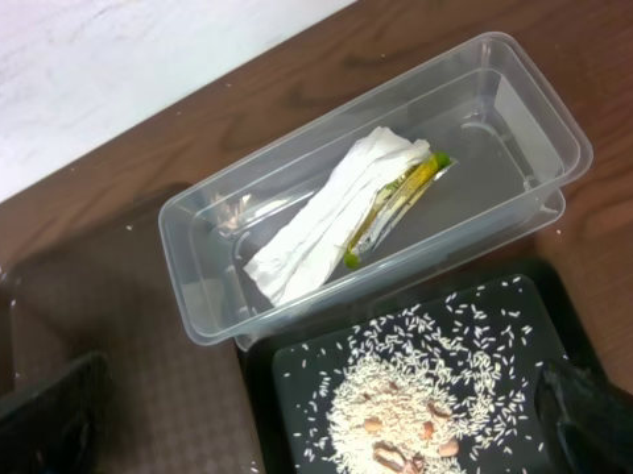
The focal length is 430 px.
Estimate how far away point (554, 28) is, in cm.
41.4
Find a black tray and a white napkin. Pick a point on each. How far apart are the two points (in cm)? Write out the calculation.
Black tray: pixel (280, 393), depth: about 40.0 cm
White napkin: pixel (289, 269), depth: about 40.8 cm
Gap across the image: about 11.6 cm
Depth gap = 40.8 - 40.0 = 0.8 cm
Total distance = sqrt(gap across the image^2 + depth gap^2) = sqrt(11.6^2 + 0.8^2) = 11.6 cm
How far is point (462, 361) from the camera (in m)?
0.361
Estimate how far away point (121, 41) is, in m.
0.435
